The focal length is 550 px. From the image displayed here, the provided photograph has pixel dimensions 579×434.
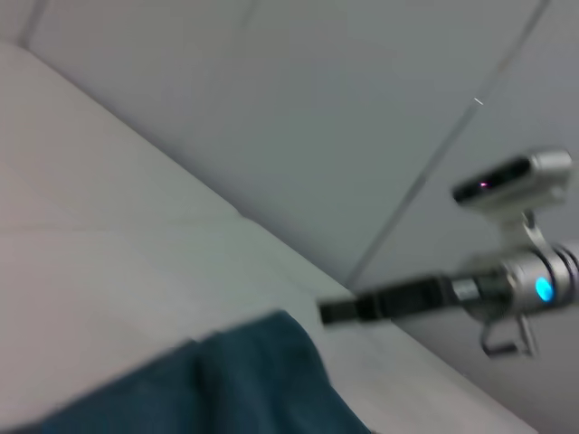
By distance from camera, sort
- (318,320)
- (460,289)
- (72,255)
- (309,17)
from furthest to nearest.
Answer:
1. (309,17)
2. (318,320)
3. (72,255)
4. (460,289)

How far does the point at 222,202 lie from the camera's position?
2.901 feet

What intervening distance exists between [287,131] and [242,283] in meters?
0.336

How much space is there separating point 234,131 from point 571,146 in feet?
1.656

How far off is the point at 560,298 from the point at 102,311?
13.70 inches

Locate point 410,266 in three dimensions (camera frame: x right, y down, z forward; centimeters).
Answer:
(19.1, 6.9, 83.2)

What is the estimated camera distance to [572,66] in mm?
728

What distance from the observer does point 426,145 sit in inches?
31.90

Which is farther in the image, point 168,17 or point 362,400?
point 168,17

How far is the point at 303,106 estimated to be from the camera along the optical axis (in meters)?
0.881

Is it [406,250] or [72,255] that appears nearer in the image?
[72,255]

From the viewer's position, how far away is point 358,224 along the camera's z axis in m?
0.858

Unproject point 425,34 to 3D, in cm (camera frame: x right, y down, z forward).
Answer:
(20.5, -26.9, 80.1)

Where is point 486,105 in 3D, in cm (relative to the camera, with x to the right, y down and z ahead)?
(28.2, -16.1, 77.4)

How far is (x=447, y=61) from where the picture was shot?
0.792 m

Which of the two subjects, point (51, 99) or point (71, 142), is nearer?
point (71, 142)

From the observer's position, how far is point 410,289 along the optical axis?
0.356 metres

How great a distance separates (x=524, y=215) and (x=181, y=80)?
2.275ft

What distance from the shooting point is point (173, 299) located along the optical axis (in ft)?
1.728

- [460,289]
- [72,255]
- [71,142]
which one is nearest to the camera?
[460,289]

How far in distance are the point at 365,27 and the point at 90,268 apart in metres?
0.561

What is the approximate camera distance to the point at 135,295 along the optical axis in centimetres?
49.8

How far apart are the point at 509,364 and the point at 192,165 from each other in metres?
0.595
